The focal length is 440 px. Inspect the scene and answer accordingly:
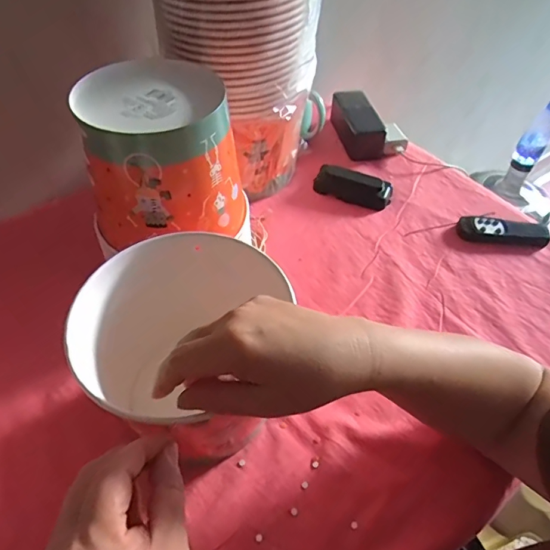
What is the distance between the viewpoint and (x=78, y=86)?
0.384 metres

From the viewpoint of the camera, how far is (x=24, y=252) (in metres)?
0.512

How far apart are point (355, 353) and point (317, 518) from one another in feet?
0.602

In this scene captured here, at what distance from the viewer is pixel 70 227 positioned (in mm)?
515

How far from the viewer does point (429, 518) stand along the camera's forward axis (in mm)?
346

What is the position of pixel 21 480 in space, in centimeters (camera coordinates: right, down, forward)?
(-21.2, 17.1, 36.9)

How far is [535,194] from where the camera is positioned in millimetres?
1343

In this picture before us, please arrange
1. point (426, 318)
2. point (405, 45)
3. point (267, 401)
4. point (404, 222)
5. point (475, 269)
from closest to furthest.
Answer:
point (267, 401), point (426, 318), point (475, 269), point (404, 222), point (405, 45)

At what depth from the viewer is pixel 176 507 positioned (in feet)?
0.801

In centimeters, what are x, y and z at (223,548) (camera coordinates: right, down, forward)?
(-3.9, 21.1, 33.8)

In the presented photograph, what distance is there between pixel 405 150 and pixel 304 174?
6.82 inches

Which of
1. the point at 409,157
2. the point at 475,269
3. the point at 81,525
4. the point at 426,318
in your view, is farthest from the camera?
the point at 409,157

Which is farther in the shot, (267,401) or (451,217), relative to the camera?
(451,217)

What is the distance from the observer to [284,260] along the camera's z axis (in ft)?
1.774

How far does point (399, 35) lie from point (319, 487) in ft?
3.843

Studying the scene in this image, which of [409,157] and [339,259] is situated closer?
[339,259]

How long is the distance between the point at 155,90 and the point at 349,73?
1271mm

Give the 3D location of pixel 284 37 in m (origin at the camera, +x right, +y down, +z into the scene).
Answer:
(0.010, -0.246, 0.461)

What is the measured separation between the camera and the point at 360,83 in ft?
4.870

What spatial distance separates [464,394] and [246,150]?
14.77 inches

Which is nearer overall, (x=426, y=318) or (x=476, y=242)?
(x=426, y=318)

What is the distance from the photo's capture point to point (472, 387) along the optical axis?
31.3cm

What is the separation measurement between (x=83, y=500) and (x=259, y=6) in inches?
17.00
